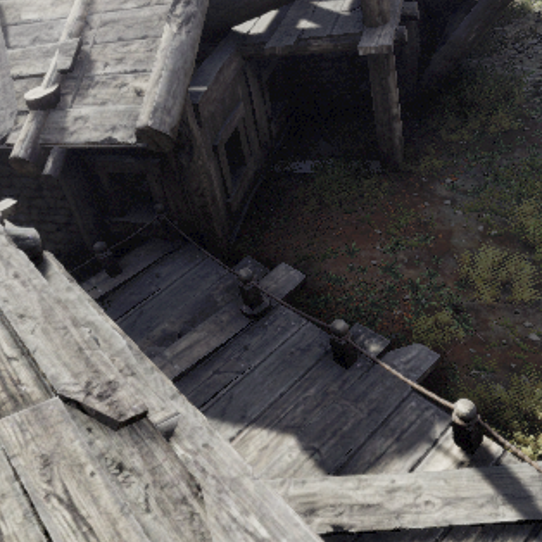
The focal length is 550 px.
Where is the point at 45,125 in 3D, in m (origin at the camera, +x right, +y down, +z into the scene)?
(-3.34, -2.16, 7.66)

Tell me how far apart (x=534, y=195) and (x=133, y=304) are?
6.40 m

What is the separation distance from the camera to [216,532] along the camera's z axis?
2.85 meters

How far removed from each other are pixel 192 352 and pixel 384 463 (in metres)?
2.62

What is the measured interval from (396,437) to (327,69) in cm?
769

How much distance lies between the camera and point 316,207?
378 inches

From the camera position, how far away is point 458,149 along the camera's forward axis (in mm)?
10183

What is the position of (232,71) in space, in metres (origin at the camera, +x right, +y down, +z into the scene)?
(-0.65, -3.32, 8.71)

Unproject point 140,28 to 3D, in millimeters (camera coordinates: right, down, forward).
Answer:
(-1979, -3680, 7724)

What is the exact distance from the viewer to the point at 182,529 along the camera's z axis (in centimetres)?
280

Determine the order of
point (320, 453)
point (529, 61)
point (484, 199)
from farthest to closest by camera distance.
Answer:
point (529, 61), point (484, 199), point (320, 453)

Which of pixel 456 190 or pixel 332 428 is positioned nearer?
pixel 332 428

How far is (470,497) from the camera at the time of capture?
5.75 metres

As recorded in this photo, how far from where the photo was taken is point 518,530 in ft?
18.4

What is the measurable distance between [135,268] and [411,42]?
6826 millimetres

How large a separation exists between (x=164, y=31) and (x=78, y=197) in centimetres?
319

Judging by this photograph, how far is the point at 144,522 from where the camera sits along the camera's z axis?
275cm

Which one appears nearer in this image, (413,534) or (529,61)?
(413,534)

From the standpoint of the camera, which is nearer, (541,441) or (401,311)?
(541,441)

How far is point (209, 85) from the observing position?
7.90 meters

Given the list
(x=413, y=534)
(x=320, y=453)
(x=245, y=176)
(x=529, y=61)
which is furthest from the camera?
(x=529, y=61)

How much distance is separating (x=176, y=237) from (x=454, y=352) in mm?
4417

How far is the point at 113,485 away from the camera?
9.18 ft
